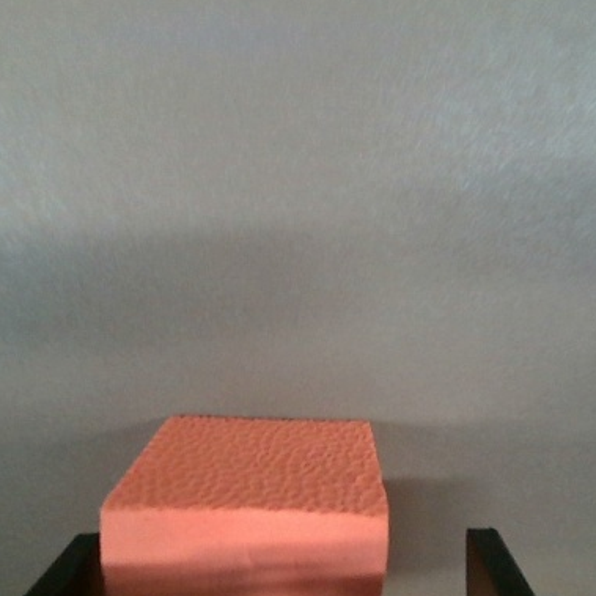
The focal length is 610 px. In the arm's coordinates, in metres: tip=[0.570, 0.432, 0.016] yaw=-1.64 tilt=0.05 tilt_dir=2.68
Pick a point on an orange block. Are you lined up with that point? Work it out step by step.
Orange block: at (247, 524)
Where the gripper would land: (289, 540)
Offset right in the picture ≈ -0.005 m
Offset up in the picture ≈ 0.024 m
Picture right, in the arm's axes = (cos(yaw), sin(yaw)) = (cos(-1.64), sin(-1.64)) = (-0.069, -0.998)
Picture up, in the arm's axes = (-sin(yaw), cos(yaw)) = (0.998, -0.069)
Move = offset right * picture right + offset up * picture up = -0.005 * (-0.069, -0.998) + 0.024 * (0.998, -0.069) = (0.024, 0.003) m
New position = tip + move = (0.570, 0.432) + (0.024, 0.003) = (0.594, 0.435) m
Distance to move = sqrt(0.024^2 + 0.003^2) = 0.024 m
Lined up (within 0.02 m)? 0.024 >= 0.02, so no
